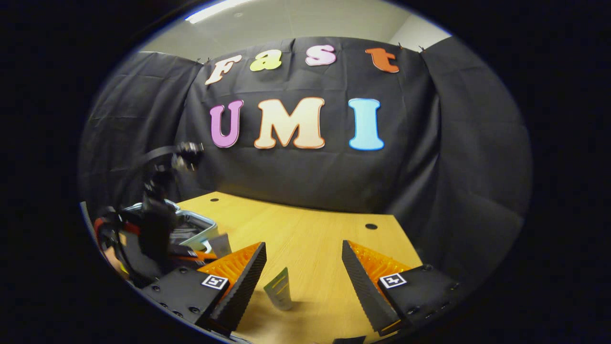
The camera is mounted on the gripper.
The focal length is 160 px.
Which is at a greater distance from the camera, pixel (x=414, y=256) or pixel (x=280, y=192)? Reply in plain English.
I think pixel (x=280, y=192).
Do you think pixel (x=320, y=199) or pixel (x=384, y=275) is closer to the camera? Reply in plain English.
Pixel (x=384, y=275) is closer to the camera.
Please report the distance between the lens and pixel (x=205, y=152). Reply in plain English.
The camera is 87.8 cm from pixel (x=205, y=152).
